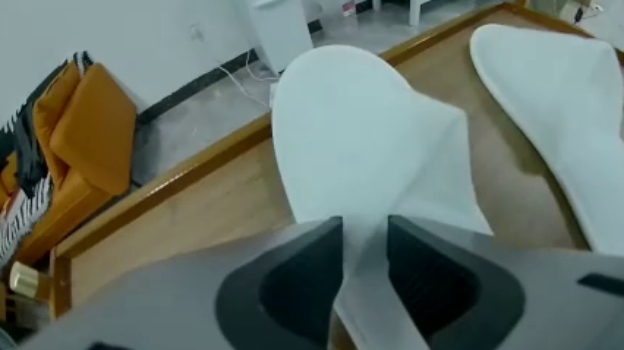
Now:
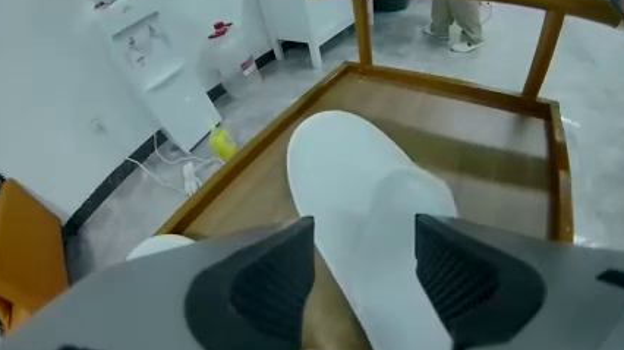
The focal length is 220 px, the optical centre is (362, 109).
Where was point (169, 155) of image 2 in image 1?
[257, 73]
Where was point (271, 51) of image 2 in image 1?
[370, 1]
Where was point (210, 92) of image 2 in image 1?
[309, 24]
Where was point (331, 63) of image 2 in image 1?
[430, 22]
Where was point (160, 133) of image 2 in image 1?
[253, 52]
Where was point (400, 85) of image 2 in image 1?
[550, 30]
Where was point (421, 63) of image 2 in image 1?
hidden
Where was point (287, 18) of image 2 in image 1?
out of view
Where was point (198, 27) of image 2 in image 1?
out of view
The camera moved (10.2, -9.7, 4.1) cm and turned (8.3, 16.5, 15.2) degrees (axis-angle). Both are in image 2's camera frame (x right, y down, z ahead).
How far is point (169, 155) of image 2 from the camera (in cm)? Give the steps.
Same point in image 1: (257, 73)
Lens distortion: too large to triangulate
Depth ≈ 102.8 cm
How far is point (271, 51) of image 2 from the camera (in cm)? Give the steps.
Same point in image 1: (370, 1)
Lens distortion: too large to triangulate
Depth ≈ 169.3 cm
